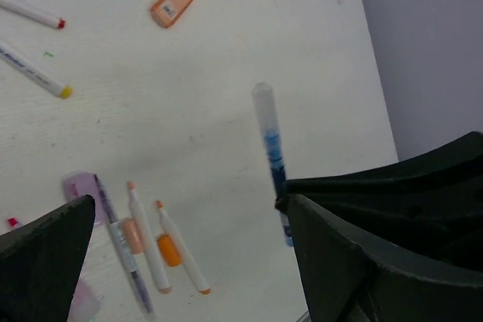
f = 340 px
In which lateral direction, left or right, does the orange cap seen at (167, 247) sit relative to the gripper?
Left

Where is the yellow-capped pen seen at (57, 86) left-right relative to the gripper fingers, and how far (centimetres)?
Left 11.9 cm

Along the approach vector, what's the offset from the TCP to the orange cap seen at (167, 247) (centimetres)?
6.1 cm

How far forward of the tool tip is the yellow-capped pen seen at (57, 86), along the tool axis (centimetres)?
13.7 cm

